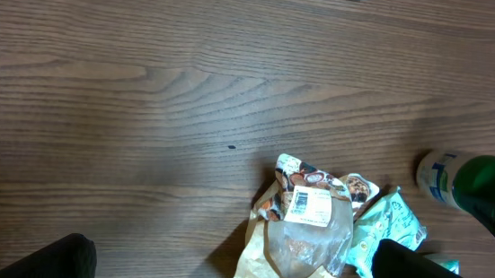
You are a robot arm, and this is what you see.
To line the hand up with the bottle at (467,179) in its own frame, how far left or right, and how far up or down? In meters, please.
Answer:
right: 0.252 m; down: 0.093 m
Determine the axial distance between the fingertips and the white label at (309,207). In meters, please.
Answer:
0.165 m
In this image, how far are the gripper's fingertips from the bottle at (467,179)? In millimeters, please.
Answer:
330 mm
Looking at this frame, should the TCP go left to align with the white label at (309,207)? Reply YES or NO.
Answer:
NO
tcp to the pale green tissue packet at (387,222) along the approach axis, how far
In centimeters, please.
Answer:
20.4 cm
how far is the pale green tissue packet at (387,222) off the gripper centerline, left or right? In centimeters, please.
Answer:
right: 18.8 cm
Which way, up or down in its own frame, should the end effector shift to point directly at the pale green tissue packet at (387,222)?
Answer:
down
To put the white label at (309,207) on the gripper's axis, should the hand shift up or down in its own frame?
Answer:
down
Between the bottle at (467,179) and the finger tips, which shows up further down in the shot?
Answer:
the finger tips
